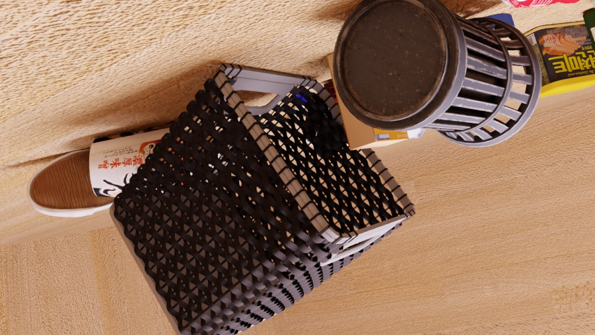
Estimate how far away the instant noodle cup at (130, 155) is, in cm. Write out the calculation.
Edges: (165, 127), (110, 197)
Actual span ≈ 13.4 cm
Span in the image = √((165 - 110)² + (197 - 127)²) = 89 px
Focal length ≈ 610 px
Depth = focal length · actual span / span in the image = 610 · 13.4 / 89 = 91.8 cm
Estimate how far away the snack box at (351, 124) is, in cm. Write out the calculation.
Edges: (324, 57), (404, 140)
Actual span ≈ 15.2 cm
Span in the image = √((404 - 324)² + (140 - 57)²) = 115 px
Depth = focal length · actual span / span in the image = 610 · 15.2 / 115 = 80.6 cm
